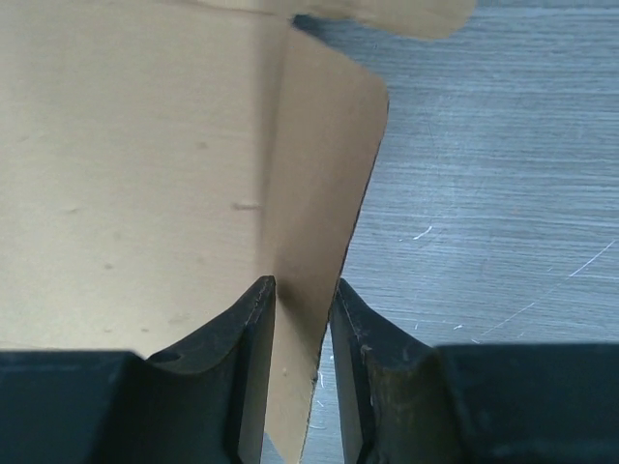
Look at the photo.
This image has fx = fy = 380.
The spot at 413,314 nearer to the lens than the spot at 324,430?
yes

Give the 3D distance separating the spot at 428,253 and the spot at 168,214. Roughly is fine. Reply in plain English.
The 3D distance between the spot at 428,253 and the spot at 168,214 comes to 0.15 m.

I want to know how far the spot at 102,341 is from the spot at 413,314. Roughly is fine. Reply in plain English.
Between the spot at 102,341 and the spot at 413,314, the distance is 0.23 m.

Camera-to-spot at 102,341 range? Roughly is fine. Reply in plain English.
The camera is separated from the spot at 102,341 by 0.28 m.

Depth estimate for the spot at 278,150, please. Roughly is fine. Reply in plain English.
The distance between the lens and the spot at 278,150 is 0.20 m.

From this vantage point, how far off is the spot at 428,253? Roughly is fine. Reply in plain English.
The distance from the camera to the spot at 428,253 comes out to 0.22 m.

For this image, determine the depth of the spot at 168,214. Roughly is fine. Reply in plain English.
From where the picture was taken, the spot at 168,214 is about 0.23 m away.

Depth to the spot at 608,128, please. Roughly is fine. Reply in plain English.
The z-distance from the camera to the spot at 608,128 is 0.17 m.

